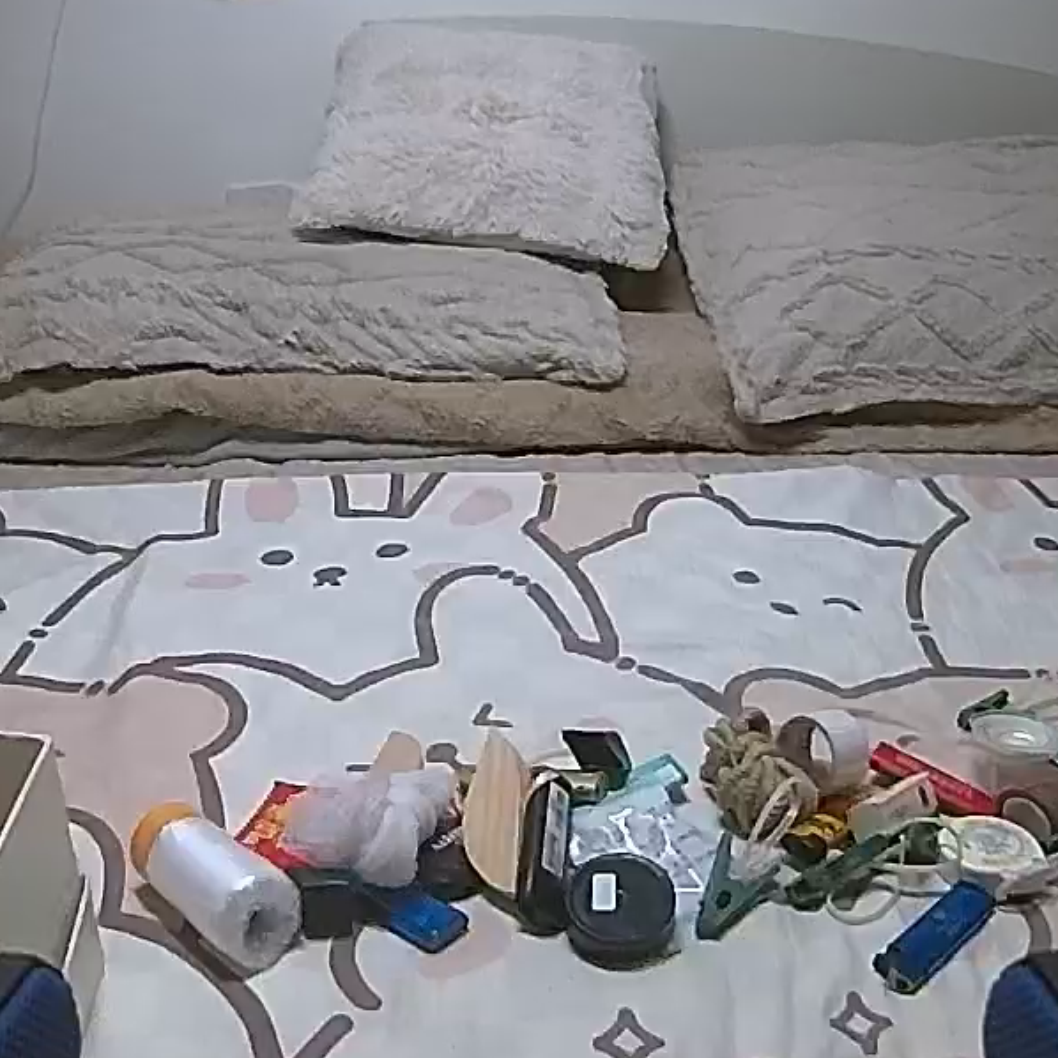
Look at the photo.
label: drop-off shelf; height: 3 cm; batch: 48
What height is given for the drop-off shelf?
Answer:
3 cm
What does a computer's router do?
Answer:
Passes data between networks
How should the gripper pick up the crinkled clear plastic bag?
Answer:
Pinch a fold gently and lift slowly
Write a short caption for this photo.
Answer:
Assorted small items on a cartoon-print sheet
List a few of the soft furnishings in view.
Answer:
Fluffy pillow, textured cushions, printed sheet
How far should the jaws open to grab the black round tin located at column 618, row 913, in cm? Digits only.
Answer:
4.7
